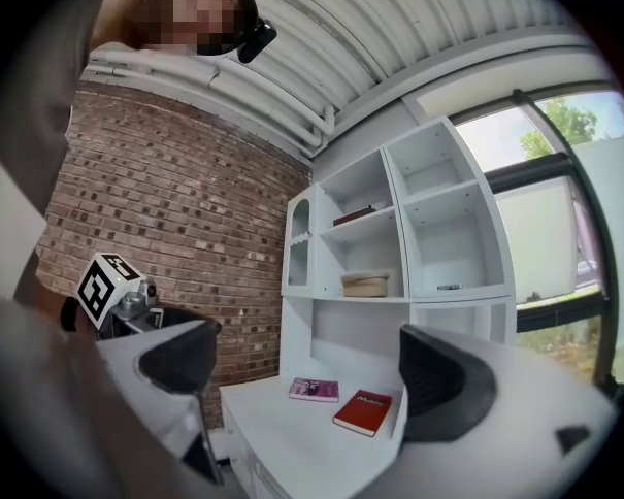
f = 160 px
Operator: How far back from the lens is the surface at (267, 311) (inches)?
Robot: 37.4in
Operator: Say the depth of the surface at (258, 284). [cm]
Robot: 94.3cm
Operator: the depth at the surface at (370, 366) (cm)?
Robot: 71.6cm
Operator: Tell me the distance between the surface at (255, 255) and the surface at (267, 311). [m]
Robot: 0.378m
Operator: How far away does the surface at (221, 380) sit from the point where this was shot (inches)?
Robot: 25.7in
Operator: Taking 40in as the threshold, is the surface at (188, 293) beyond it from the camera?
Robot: Nope
